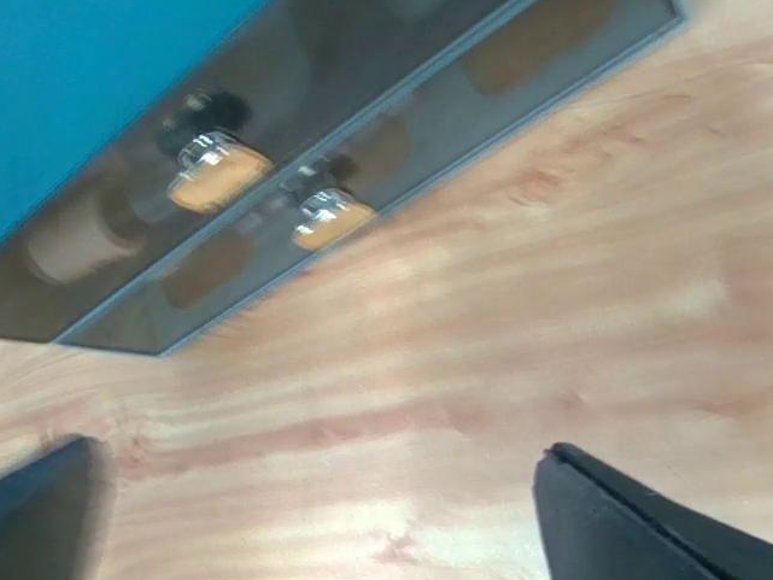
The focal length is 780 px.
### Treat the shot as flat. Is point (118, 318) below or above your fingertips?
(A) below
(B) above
B

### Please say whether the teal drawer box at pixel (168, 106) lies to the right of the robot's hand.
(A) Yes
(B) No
B

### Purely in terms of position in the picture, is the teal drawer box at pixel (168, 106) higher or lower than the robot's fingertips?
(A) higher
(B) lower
A

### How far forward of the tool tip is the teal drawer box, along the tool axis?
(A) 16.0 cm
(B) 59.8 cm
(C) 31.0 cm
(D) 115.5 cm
A

